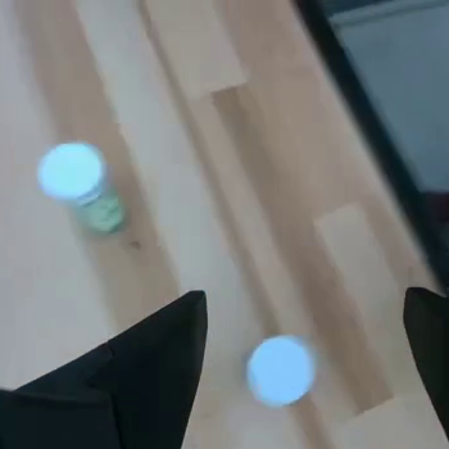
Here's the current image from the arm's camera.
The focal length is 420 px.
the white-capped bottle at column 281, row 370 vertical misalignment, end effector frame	Down 5.2 cm.
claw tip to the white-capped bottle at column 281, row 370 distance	6.6 cm.
